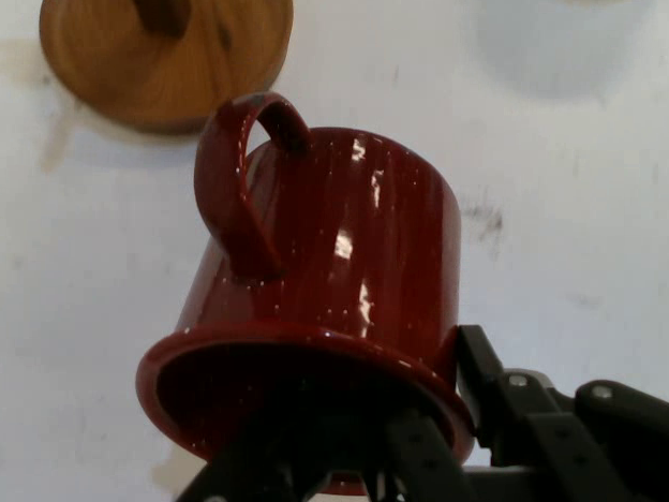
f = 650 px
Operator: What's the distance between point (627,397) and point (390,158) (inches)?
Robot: 3.2 inches
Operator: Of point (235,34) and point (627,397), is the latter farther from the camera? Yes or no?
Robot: no
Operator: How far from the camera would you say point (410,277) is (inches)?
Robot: 6.1 inches
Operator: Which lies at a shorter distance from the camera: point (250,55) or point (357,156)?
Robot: point (357,156)
